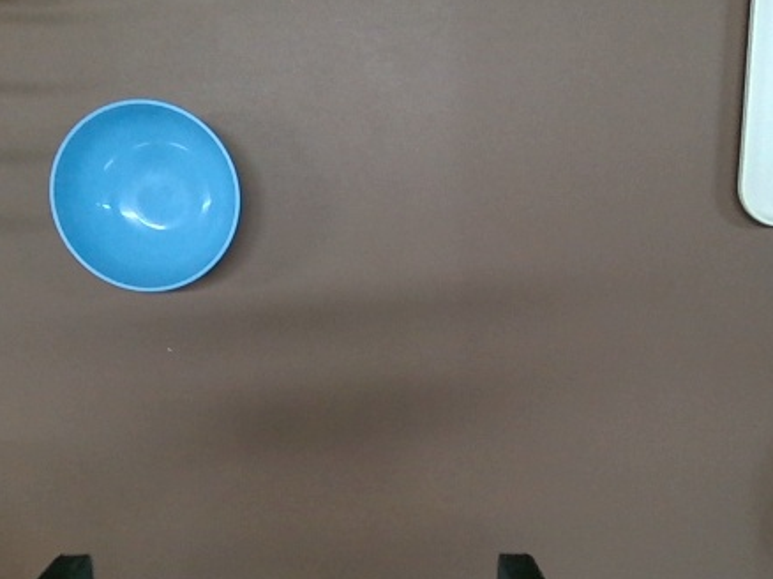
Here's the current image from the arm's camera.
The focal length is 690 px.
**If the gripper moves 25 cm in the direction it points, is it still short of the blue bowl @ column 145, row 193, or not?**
Yes.

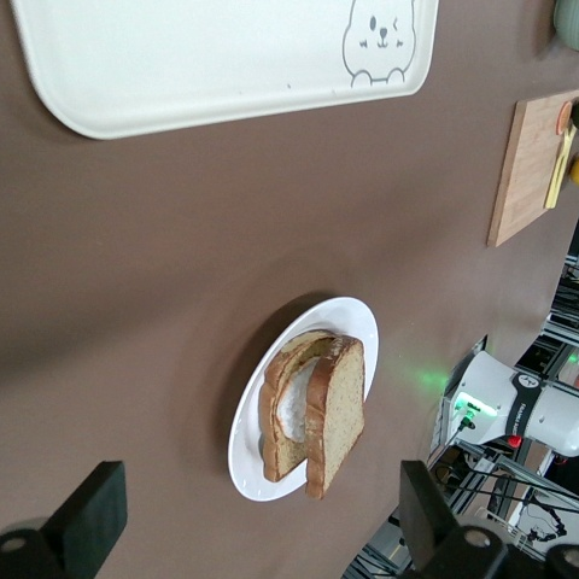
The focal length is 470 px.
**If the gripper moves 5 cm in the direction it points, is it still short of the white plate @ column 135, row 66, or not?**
Yes.

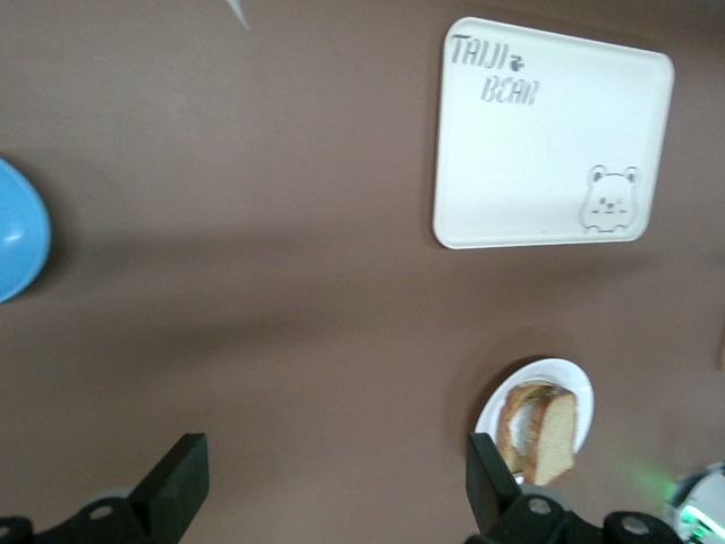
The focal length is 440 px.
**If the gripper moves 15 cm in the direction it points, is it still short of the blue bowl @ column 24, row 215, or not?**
Yes.

